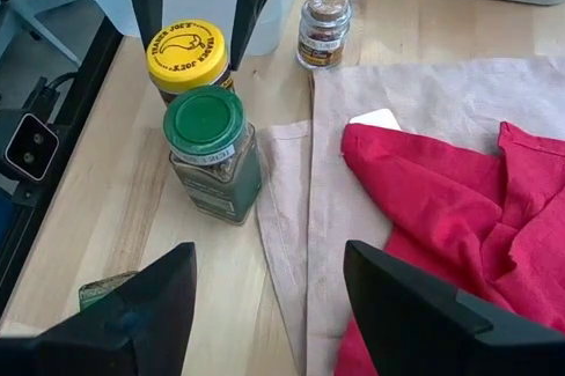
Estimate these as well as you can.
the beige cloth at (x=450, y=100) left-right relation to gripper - Right.
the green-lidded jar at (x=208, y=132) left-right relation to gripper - Left.
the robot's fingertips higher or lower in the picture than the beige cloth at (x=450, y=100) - Lower.
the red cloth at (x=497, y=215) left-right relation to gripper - Right.
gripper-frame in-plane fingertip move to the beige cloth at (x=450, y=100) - 16.6 centimetres right; 2.3 centimetres up.
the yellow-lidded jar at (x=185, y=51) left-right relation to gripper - Left.
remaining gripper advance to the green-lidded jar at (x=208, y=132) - 10.2 centimetres.
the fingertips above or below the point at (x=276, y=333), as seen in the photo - Above.
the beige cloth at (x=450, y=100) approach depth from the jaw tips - 21.8 centimetres.
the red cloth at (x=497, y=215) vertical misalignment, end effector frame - 4.2 centimetres down.
